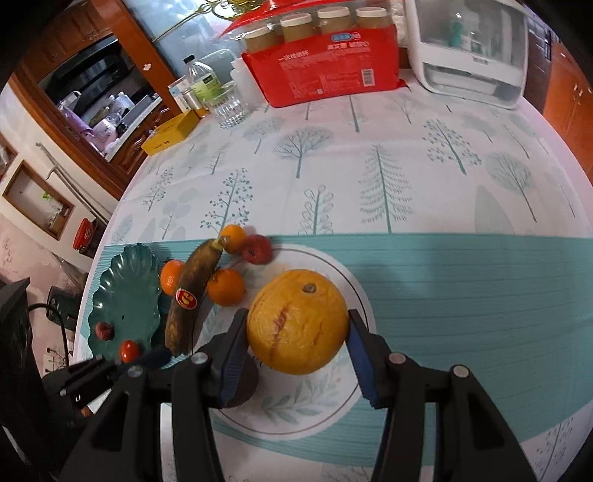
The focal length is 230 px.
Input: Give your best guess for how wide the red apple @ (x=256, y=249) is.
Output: about 3.1 cm
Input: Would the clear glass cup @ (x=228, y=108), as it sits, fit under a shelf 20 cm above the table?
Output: yes
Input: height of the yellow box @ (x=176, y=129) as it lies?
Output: about 4.9 cm
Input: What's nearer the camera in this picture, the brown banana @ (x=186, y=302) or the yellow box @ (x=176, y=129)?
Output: the brown banana
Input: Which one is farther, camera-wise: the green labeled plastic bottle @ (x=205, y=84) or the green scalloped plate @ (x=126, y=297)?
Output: the green labeled plastic bottle
